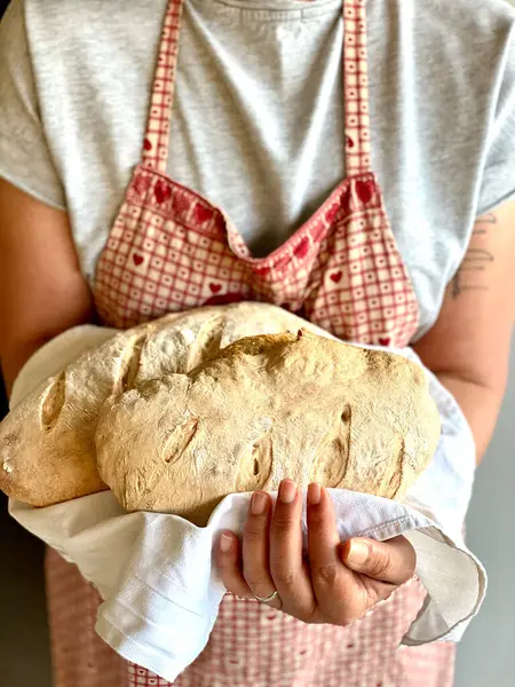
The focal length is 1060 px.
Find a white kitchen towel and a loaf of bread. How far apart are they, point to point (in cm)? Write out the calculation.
White kitchen towel: pixel (181, 563), depth ≈ 68.0 cm
Loaf of bread: pixel (268, 426), depth ≈ 69.3 cm
Offset across the image ≈ 10.3 cm
Depth offset = 69.3 - 68.0 = 1.3 cm
Distance = √(offset across the image² + depth offset²) = √(10.3² + 1.3²) = 10.4 cm
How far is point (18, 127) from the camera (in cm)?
85.9
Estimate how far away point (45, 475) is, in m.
0.721
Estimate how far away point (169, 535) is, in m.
0.683
